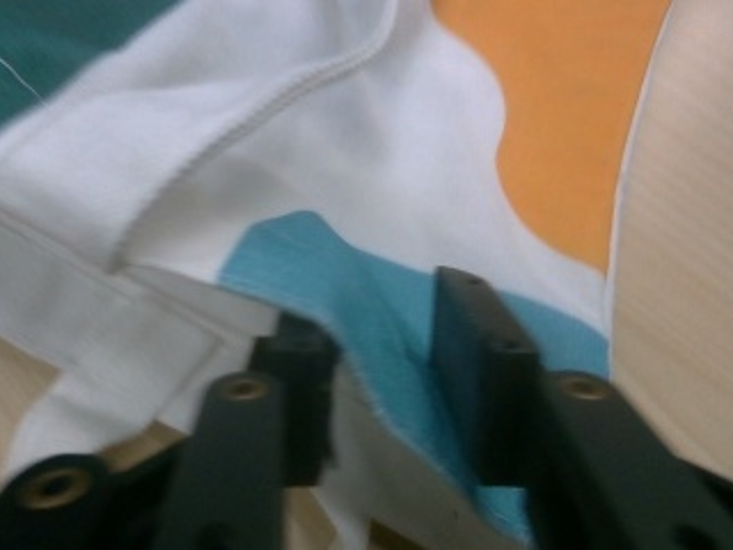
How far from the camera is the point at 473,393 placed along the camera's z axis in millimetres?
80

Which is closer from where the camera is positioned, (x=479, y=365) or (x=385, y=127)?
(x=479, y=365)

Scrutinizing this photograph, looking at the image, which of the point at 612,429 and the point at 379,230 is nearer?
the point at 612,429

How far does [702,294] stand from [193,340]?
170mm

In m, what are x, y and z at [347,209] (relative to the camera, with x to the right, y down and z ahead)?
(-0.007, -0.022, 0.171)

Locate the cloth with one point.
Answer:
[367, 287]

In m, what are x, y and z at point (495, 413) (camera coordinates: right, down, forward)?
(0.019, 0.021, 0.076)

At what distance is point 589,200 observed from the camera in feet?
0.644

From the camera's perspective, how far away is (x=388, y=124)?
0.628ft

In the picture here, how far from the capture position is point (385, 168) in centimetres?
18.3

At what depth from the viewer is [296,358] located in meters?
0.077

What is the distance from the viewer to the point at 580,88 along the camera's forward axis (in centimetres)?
21.8

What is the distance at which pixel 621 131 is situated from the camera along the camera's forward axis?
211 mm

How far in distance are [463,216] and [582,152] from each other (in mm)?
64

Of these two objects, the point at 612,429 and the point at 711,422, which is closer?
the point at 612,429

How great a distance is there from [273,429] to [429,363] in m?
0.057

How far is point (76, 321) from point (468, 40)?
195 millimetres

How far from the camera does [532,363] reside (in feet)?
0.245
